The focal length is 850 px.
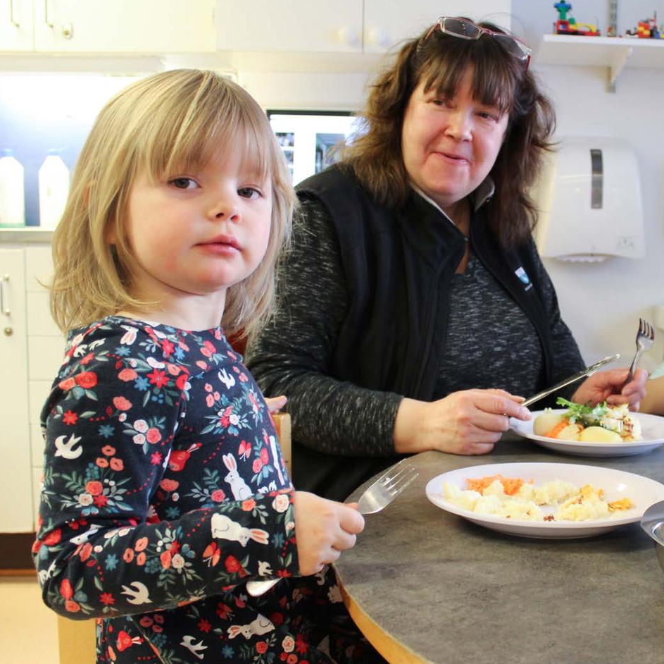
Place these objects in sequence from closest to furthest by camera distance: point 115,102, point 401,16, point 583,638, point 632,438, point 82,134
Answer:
point 583,638 < point 115,102 < point 632,438 < point 401,16 < point 82,134

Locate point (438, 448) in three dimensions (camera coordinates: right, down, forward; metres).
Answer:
(0.15, 0.16, 1.16)

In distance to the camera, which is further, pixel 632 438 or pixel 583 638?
pixel 632 438

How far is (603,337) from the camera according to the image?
299 cm

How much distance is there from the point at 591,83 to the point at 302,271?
1.95m

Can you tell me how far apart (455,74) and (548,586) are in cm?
97

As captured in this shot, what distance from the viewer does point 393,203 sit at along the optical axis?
1.47 metres

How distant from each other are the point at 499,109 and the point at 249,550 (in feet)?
3.32

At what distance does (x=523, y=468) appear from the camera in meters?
1.01

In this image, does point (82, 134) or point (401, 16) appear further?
point (82, 134)

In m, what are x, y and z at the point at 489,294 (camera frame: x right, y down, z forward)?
(0.28, -0.07, 1.50)

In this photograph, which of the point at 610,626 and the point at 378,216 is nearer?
the point at 610,626

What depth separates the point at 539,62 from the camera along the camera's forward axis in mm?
2883

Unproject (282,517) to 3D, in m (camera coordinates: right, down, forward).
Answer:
(-0.04, 0.15, 0.69)

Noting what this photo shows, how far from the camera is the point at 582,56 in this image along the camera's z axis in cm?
281

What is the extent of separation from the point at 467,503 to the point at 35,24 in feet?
8.77

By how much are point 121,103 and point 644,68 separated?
2.53m

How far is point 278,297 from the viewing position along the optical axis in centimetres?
139

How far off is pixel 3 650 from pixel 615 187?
2315 mm

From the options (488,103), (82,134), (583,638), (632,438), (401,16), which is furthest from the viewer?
(82,134)

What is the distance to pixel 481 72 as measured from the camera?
141cm

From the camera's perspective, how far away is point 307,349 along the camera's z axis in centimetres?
137

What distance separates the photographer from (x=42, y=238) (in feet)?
8.97
